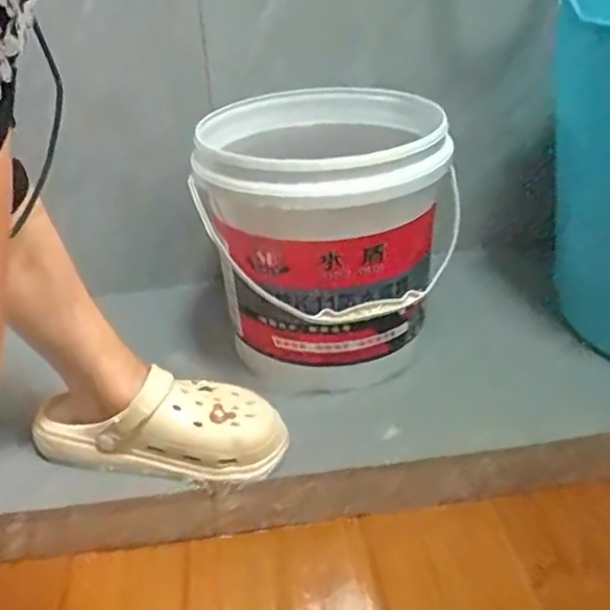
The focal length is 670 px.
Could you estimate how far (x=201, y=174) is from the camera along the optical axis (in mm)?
660

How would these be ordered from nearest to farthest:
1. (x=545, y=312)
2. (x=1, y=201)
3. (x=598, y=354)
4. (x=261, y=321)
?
(x=1, y=201)
(x=261, y=321)
(x=598, y=354)
(x=545, y=312)

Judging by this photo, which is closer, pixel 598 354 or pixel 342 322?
pixel 342 322

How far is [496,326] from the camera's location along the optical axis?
0.925 metres

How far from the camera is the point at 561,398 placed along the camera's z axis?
33.18 inches

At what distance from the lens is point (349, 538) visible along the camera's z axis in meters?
0.543

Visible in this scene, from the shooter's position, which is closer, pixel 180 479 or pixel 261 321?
pixel 180 479

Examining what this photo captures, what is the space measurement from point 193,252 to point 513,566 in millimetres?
529

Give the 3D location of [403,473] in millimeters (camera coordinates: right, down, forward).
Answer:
(87, 151, 608)

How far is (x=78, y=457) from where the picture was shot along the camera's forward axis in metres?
0.648

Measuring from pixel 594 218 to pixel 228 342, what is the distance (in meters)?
0.460

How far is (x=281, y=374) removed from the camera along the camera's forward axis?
2.602 feet

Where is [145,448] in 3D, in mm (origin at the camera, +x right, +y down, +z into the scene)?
(-151, 136, 630)

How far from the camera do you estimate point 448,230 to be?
713mm

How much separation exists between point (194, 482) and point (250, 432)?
0.071m

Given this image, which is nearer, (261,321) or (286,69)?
(261,321)

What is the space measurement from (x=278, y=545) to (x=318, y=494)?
6.2 centimetres

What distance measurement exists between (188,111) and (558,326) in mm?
527

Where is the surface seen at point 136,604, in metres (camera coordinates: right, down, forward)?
(-0.131, 0.232, 0.520)

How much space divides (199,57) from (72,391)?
41.4 centimetres

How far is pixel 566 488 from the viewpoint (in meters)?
0.577

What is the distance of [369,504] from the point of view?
1.911 feet

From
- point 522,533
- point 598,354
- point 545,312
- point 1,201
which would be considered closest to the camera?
point 1,201
